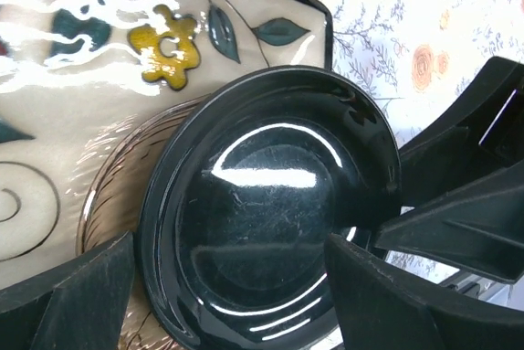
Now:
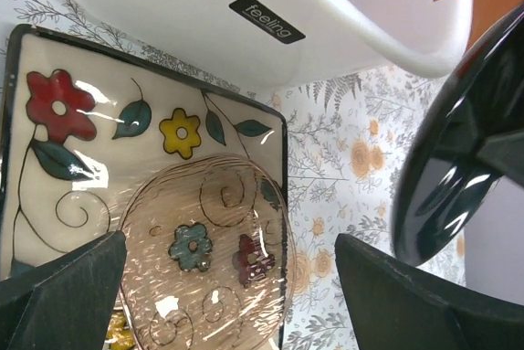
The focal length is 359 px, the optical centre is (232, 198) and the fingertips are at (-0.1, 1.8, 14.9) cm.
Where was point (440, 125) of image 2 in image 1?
out of view
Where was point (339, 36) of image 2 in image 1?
out of view
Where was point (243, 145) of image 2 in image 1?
[266, 61]
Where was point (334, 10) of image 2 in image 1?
out of view
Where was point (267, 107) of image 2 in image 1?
out of view
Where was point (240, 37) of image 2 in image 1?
out of view
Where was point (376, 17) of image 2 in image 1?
out of view
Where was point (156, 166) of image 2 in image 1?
[131, 108]
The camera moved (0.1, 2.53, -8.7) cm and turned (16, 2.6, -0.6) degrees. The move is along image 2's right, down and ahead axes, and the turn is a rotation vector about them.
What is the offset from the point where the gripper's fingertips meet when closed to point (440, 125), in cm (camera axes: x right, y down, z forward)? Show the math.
In image 1: out of view, so can't triangulate
Estimated depth ≈ 13.6 cm
Right of the camera = (x - centre x) * depth / focal length = (440 - 232) * 13.6 / 359 = 7.9 cm
Down from the camera = (y - centre y) * depth / focal length = (125 - 198) * 13.6 / 359 = -2.8 cm
From the fingertips = (right, down, depth) - fingertips = (7.9, -2.8, 13.6) - (-0.1, 1.8, 14.9) = (8.0, -4.6, -1.3) cm
Is that point where the fingertips would close? no
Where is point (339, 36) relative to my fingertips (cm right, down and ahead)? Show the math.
In image 1: out of view, so can't triangulate
Estimated depth ≈ 18.3 cm
Right of the camera = (x - centre x) * depth / focal length = (339 - 232) * 18.3 / 359 = 5.5 cm
Down from the camera = (y - centre y) * depth / focal length = (36 - 198) * 18.3 / 359 = -8.3 cm
From the fingertips = (right, down, depth) - fingertips = (5.5, -8.3, 18.3) - (-0.1, 1.8, 14.9) = (5.6, -10.1, 3.4) cm
Is that point where the fingertips would close? no
